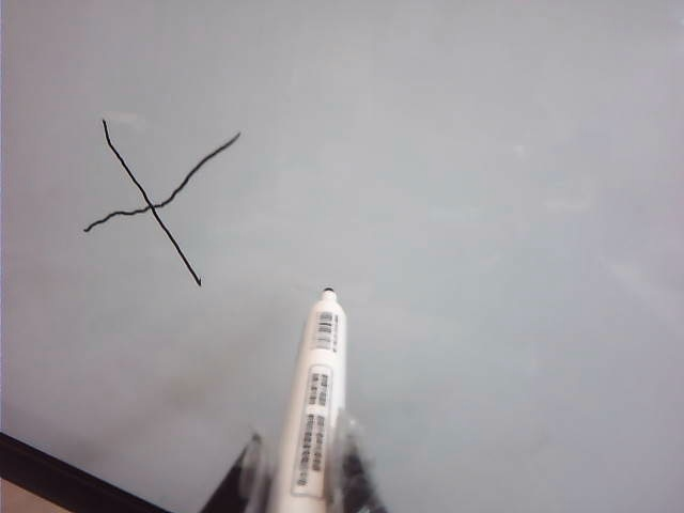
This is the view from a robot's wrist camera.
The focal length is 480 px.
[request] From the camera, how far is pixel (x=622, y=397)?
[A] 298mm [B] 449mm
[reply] A
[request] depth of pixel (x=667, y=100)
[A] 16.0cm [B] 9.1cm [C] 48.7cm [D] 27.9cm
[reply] D
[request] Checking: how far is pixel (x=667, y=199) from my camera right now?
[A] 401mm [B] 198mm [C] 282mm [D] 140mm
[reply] C
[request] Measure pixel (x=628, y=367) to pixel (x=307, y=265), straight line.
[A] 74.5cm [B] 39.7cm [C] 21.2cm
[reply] C
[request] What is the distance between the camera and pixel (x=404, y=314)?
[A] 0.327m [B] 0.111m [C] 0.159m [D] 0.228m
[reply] A
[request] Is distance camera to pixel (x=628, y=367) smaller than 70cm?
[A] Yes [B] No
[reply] A
